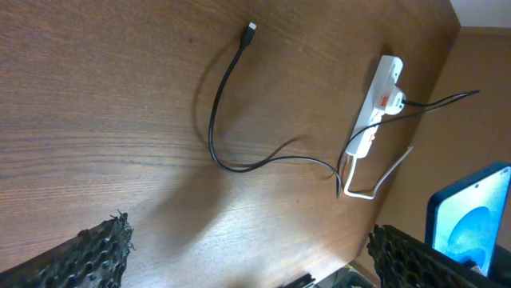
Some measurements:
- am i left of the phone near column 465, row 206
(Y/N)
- Y
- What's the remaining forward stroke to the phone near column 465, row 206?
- 3.1 inches
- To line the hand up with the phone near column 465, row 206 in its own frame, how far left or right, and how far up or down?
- right: 6.1 inches; down: 2.0 inches
